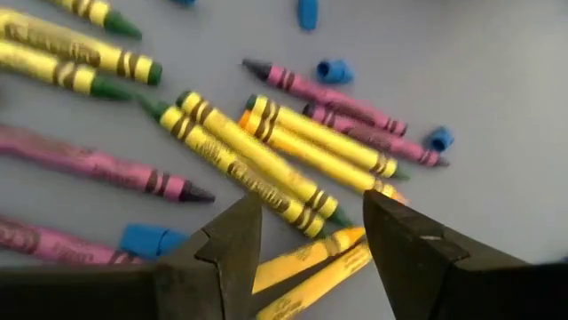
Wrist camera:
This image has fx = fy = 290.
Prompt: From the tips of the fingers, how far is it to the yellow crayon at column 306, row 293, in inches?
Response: Approximately 1.3 in.

